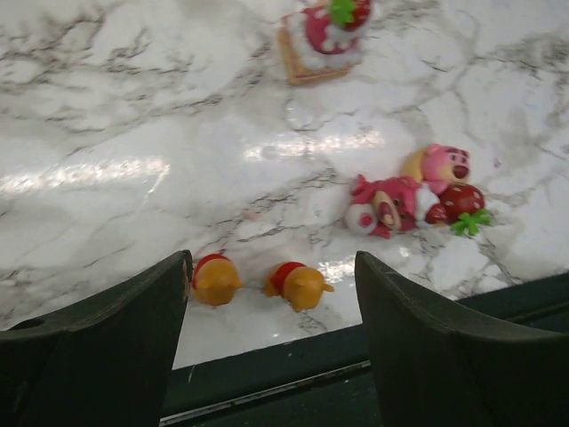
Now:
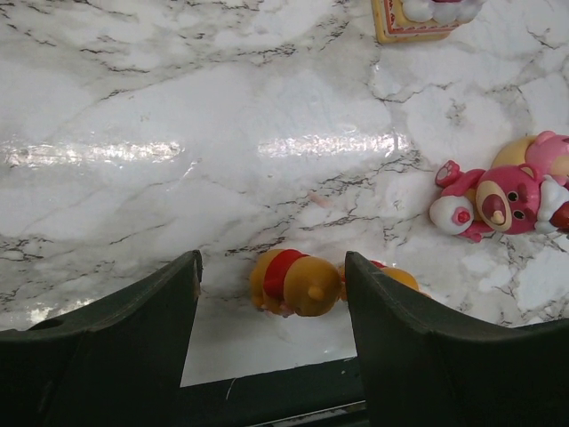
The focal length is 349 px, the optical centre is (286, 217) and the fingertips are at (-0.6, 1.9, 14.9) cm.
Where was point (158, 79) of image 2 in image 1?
[111, 135]
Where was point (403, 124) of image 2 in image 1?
[318, 147]
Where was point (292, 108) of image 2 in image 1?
[223, 145]
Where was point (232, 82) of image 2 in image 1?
[171, 130]
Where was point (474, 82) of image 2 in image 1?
[377, 107]
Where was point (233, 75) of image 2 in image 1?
[171, 125]
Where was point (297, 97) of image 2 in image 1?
[225, 136]
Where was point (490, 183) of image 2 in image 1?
[381, 193]
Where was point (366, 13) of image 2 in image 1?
[278, 62]
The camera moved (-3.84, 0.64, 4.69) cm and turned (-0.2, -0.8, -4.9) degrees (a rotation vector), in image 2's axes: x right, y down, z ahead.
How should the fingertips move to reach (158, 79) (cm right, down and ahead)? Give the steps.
Same point in image 1: (111, 135)
Lens distortion: small
Without the rotation = (111, 135) rotated by (0.2, 0.8, 4.9) degrees = (125, 120)
Parallax in y = 120 - 79 = 41 px
Pixels from centre = 120 - 217 = -97 px
Depth = (focal length * move down - pixels from centre * move ahead) / parallax = (349 * 0.64 - (-97) * 4.69) / 41 = (223.36 - (-454.93)) / 41 = 678.29 / 41 = 16.5 cm
Right of the camera = (x - centre x) * depth / focal length = (158 - 286) * 16.5 / 349 = -6.1 cm
Down from the camera = (y - centre y) * depth / focal length = (79 - 217) * 16.5 / 349 = -6.5 cm
Offset = (right, down, depth) - fingertips = (-6.1, -6.5, 16.5) - (-0.6, 1.9, 14.9) = (-5.5, -8.4, 1.6) cm
Would closing now pinch that exact spot? no
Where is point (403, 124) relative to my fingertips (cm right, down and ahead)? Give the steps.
Same point in image 1: (318, 147)
Lens distortion: small
Without the rotation = (318, 147) rotated by (0.2, 0.8, 4.9) degrees = (329, 149)
Parallax in x = 329 - 403 = -74 px
Pixels from centre = 329 - 286 = 43 px
Depth = (focal length * move right - pixels from centre * move ahead) / parallax = (349 * (-3.84) - 43 * 4.69) / (-74) = (-1340.16 - 201.67) / (-74) = -1541.83 / (-74) = 20.8 cm
Right of the camera = (x - centre x) * depth / focal length = (403 - 286) * 20.8 / 349 = 7.0 cm
Down from the camera = (y - centre y) * depth / focal length = (124 - 217) * 20.8 / 349 = -5.5 cm
Offset = (right, down, depth) - fingertips = (7.0, -5.5, 20.8) - (-0.6, 1.9, 14.9) = (7.6, -7.4, 5.9) cm
Would closing now pinch that exact spot? no
